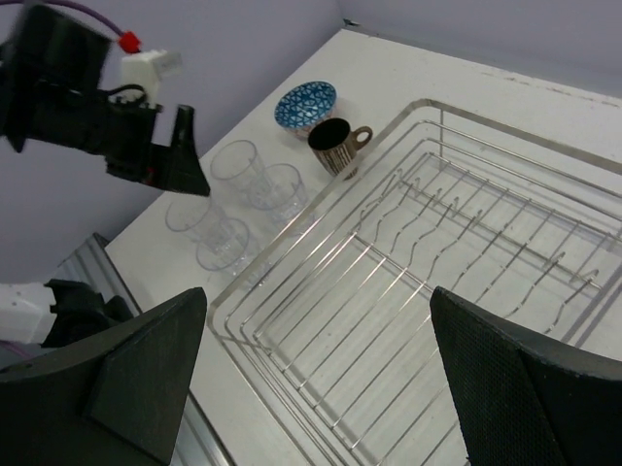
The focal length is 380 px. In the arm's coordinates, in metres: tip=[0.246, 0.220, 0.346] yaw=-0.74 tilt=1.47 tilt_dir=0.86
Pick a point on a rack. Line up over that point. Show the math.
Rack: at (389, 291)
Where the gripper would land: (424, 416)
Gap right in the image ≈ -0.022 m
Gap up in the image ≈ 0.152 m
Image right, in the arm's axes = (cos(yaw), sin(yaw)) = (cos(-0.74), sin(-0.74)) = (0.738, -0.674)
Image up, in the arm's axes = (-sin(yaw), cos(yaw)) = (0.674, 0.738)
Move = gap right × image right + gap up × image up = -0.022 × (0.738, -0.674) + 0.152 × (0.674, 0.738) = (0.086, 0.127) m
New position = tip + move = (0.246, 0.220) + (0.086, 0.127) = (0.332, 0.347) m
Distance to move = √(0.086² + 0.127²) = 0.153 m
Lined up before the move (within 0.02 m)? 0.153 ≥ 0.02, so no
